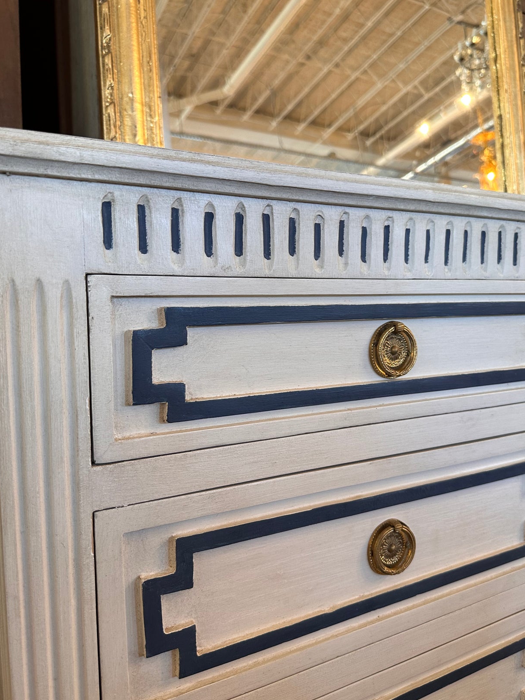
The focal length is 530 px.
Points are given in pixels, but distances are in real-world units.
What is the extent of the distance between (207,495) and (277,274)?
208mm

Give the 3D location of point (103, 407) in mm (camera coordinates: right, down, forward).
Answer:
(-125, 45, 421)

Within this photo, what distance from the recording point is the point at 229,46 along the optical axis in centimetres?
74

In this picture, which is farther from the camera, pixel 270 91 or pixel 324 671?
pixel 270 91

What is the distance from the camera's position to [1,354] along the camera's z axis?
0.39 meters

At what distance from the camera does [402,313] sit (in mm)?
572

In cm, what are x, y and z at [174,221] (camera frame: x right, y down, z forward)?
(-7, -11, 44)

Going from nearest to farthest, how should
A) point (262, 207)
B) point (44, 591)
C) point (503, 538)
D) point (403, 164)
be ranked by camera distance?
point (44, 591) < point (262, 207) < point (503, 538) < point (403, 164)

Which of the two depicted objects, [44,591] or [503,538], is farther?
[503,538]

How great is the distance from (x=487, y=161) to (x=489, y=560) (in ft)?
2.23

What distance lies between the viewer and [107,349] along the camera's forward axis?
421 millimetres

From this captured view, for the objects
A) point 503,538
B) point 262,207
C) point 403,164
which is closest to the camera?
point 262,207

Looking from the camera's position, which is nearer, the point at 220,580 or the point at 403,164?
the point at 220,580

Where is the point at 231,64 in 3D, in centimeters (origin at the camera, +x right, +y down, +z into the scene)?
(-4, -40, 74)

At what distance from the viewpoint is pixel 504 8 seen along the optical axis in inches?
37.0

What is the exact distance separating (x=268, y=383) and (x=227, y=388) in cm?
4

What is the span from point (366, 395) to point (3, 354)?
0.34 meters

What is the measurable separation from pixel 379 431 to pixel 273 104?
0.49m

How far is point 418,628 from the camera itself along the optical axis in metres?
0.60

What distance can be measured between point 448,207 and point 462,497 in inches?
13.5

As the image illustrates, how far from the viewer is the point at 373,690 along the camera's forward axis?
0.57 meters

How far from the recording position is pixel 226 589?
49 cm

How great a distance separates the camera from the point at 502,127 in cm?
95
